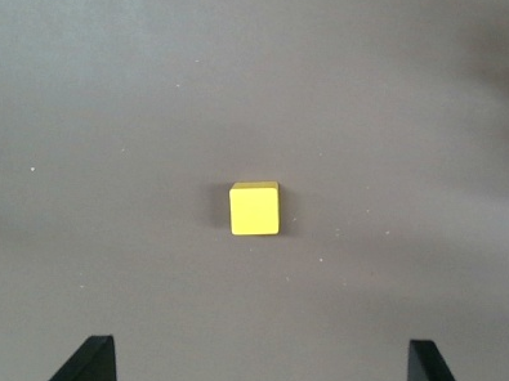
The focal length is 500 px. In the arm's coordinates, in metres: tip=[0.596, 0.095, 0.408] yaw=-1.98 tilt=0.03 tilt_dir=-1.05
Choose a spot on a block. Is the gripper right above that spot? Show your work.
Block: at (254, 200)
Where the gripper would land: (281, 189)
Offset right in the image ≈ -0.027 m
Offset up in the image ≈ -0.004 m
Image right, in the arm's axes = (cos(yaw), sin(yaw)) = (cos(-1.98), sin(-1.98)) = (-0.398, -0.917)
Image up, in the arm's axes = (-sin(yaw), cos(yaw)) = (0.917, -0.398)
Move = offset right × image right + offset up × image up = -0.027 × (-0.398, -0.917) + (-0.004) × (0.917, -0.398) = (0.007, 0.026) m
New position = tip + move = (0.596, 0.095) + (0.007, 0.026) = (0.603, 0.121) m
Distance to move = √(0.007² + 0.026²) = 0.027 m
Lined up (within 0.02 m)? 0.027 ≥ 0.02, so no
